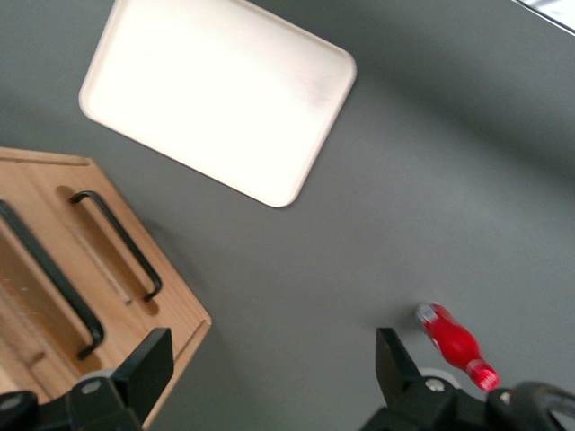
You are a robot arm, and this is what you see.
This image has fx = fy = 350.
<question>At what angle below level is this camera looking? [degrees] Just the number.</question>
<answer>83</answer>
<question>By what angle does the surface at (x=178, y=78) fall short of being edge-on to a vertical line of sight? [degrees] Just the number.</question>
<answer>89</answer>
